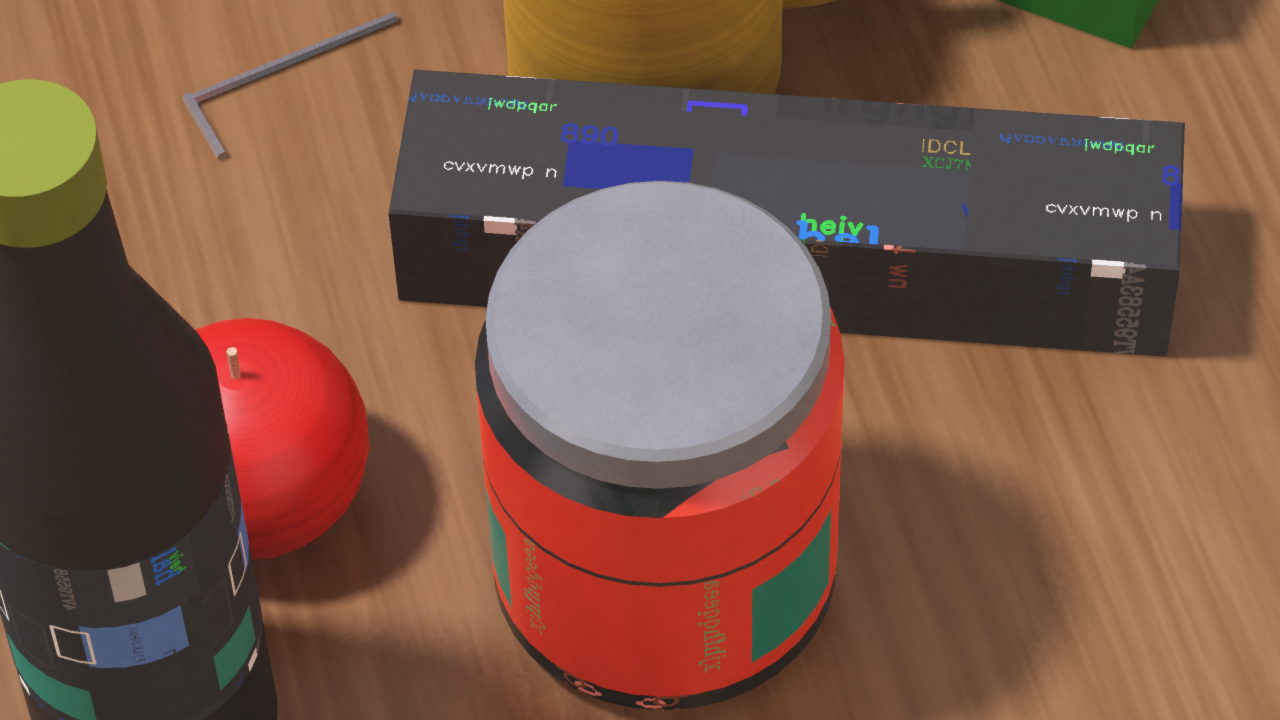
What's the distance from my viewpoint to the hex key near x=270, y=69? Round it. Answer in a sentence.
The distance from the camera to the hex key near x=270, y=69 is 1.11 metres.
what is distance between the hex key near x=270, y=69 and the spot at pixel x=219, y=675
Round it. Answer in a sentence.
The 3D distance between the hex key near x=270, y=69 and the spot at pixel x=219, y=675 comes to 0.23 metres.
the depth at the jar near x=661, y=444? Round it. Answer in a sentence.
The depth of the jar near x=661, y=444 is 0.90 metres.
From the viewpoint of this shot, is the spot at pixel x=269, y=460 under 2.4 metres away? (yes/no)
Yes.
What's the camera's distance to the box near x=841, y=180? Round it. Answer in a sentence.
The distance between the camera and the box near x=841, y=180 comes out to 1.04 metres.
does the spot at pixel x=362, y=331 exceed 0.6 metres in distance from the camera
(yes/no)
Yes.
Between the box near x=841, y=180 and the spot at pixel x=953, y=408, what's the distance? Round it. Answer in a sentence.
The distance of the box near x=841, y=180 from the spot at pixel x=953, y=408 is about 0.07 metres.
